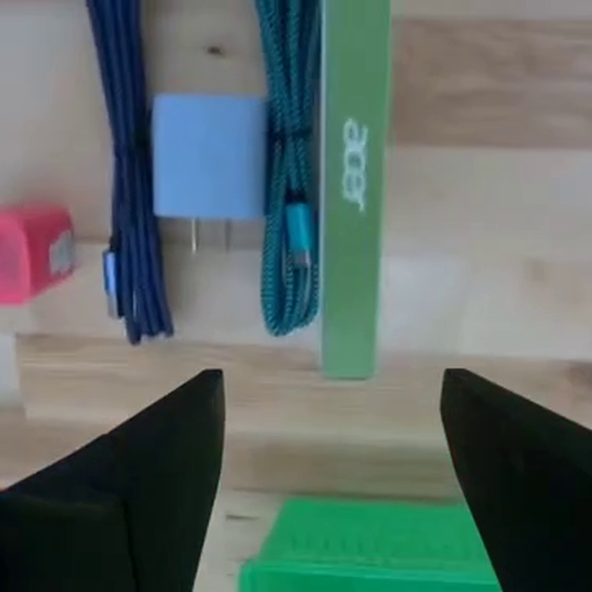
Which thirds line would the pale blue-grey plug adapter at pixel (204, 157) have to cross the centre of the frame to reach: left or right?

Right.

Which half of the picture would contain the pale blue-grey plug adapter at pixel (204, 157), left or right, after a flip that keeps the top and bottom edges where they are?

Right.

